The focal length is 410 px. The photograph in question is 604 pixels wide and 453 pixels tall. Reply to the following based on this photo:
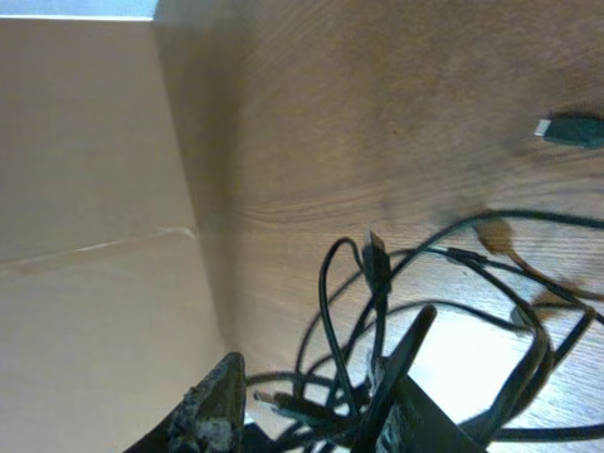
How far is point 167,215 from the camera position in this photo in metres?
0.808

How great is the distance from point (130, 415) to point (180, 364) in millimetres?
123

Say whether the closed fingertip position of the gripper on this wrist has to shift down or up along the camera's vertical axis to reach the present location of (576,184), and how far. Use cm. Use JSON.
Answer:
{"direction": "up", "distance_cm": 5.5}

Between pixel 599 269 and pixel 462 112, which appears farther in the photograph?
pixel 462 112

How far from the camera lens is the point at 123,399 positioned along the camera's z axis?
2.491 ft

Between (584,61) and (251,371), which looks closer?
(584,61)

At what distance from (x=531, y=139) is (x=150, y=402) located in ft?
2.624

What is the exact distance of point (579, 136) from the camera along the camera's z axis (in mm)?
183

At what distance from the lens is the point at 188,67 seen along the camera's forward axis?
669mm

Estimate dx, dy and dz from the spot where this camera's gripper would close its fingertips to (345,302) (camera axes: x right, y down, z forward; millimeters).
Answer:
(40, 39, 302)

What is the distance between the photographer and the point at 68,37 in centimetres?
73.2

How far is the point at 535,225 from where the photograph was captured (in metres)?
0.212

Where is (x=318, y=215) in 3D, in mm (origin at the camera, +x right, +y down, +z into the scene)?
(17, -11, 406)

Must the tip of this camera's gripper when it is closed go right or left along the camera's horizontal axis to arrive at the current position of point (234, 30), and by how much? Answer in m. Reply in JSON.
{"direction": "left", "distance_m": 0.082}

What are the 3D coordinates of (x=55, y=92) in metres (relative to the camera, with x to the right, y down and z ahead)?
(-0.431, -0.235, 0.721)

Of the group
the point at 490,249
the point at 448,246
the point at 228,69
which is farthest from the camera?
the point at 228,69

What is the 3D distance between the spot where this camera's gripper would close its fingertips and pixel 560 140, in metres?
0.172

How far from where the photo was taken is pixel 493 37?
0.210 meters

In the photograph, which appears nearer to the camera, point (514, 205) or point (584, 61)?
point (584, 61)

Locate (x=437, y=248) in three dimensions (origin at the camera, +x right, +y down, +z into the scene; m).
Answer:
(0.093, 0.015, 0.277)

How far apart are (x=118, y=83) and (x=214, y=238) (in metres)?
0.346

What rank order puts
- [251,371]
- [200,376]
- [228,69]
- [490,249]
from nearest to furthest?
[490,249]
[228,69]
[251,371]
[200,376]

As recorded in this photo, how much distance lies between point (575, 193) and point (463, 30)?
107 millimetres

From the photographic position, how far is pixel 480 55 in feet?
0.719

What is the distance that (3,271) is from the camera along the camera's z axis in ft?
2.233

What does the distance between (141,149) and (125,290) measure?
0.880 ft

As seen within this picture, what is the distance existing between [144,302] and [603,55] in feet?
2.554
